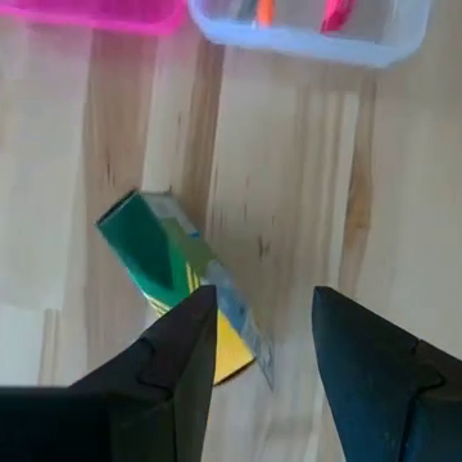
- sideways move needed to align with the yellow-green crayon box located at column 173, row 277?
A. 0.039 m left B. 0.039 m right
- A. 0.039 m left
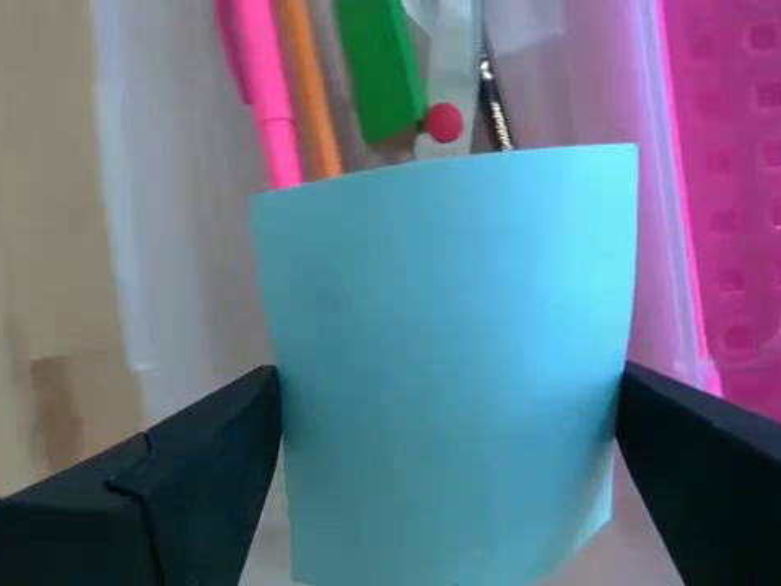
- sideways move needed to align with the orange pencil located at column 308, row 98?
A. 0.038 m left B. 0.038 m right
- A. 0.038 m left
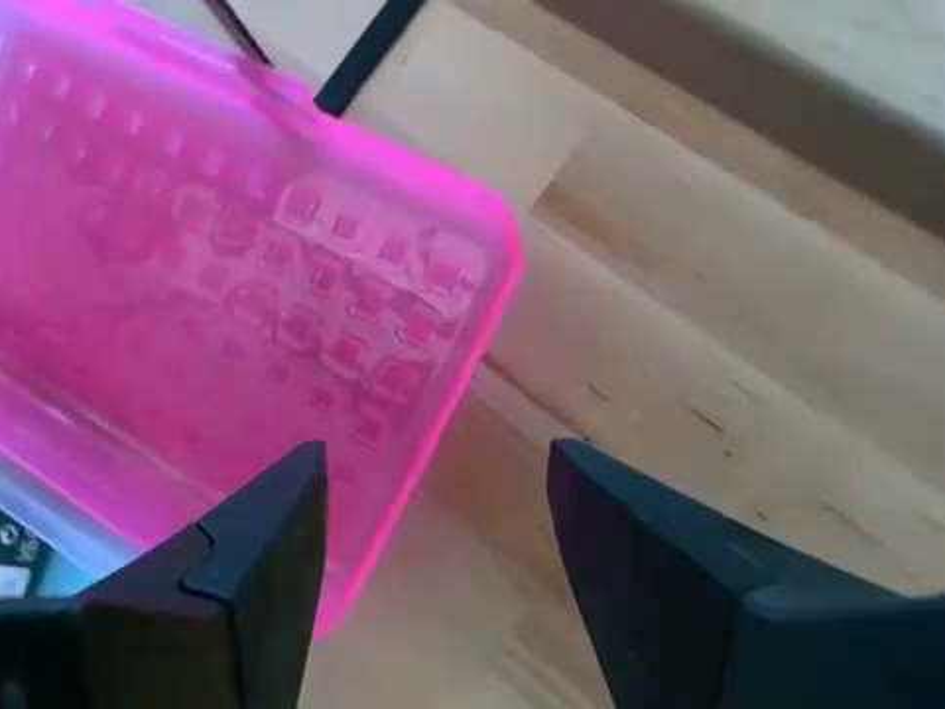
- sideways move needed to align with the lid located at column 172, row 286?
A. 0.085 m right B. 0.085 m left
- B. 0.085 m left
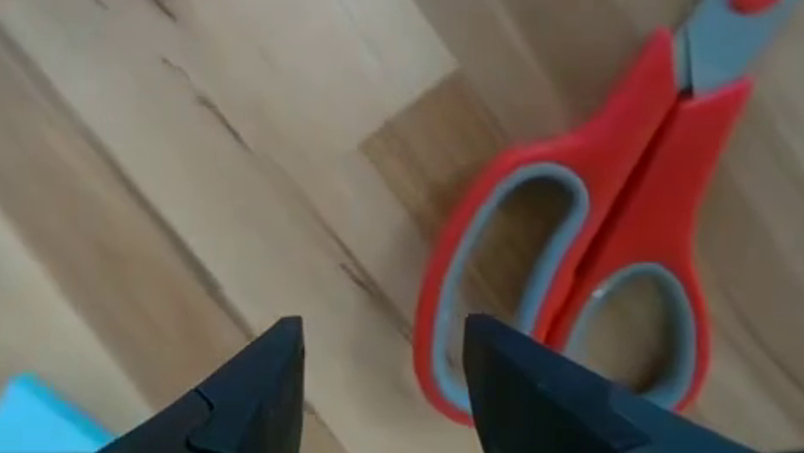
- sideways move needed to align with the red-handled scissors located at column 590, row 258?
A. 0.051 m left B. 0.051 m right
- B. 0.051 m right
